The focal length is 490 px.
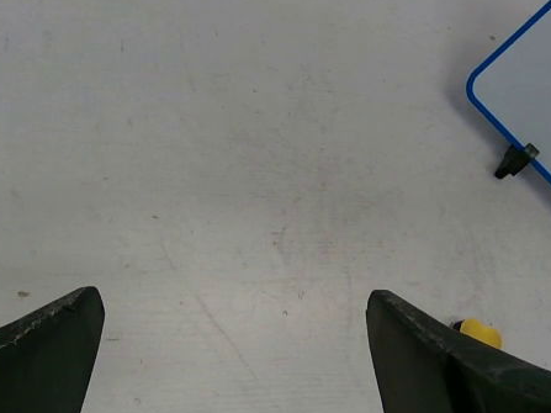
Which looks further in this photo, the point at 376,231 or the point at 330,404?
the point at 376,231

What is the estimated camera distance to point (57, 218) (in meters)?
0.34

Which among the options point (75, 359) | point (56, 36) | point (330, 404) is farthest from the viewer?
point (56, 36)

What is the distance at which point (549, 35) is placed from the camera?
463 millimetres

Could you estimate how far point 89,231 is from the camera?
1.127 feet

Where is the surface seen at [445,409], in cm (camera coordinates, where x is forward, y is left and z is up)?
(8.7, -3.1, -3.7)

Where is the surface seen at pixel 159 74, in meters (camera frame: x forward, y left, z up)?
(0.408, 0.097, 0.109)

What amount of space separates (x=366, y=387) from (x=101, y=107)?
0.987 ft

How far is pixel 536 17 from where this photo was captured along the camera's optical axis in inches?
18.29

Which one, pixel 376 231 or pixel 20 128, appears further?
pixel 376 231

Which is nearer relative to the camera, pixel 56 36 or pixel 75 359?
pixel 75 359

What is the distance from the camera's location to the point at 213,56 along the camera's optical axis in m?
0.43

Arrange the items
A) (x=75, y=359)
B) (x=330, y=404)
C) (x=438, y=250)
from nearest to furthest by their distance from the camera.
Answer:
(x=75, y=359) → (x=330, y=404) → (x=438, y=250)

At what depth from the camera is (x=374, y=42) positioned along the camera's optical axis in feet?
1.63

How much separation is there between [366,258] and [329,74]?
0.583 feet

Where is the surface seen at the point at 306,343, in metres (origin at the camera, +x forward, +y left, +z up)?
(0.365, -0.024, -0.105)

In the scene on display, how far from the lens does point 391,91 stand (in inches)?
18.98

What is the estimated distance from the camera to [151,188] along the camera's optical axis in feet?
1.22

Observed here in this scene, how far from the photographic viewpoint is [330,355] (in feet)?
1.21

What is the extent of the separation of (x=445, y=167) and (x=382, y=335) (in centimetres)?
37.3

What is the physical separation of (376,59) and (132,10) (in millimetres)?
233

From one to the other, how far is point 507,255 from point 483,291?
0.05m

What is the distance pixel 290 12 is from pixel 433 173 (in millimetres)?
204
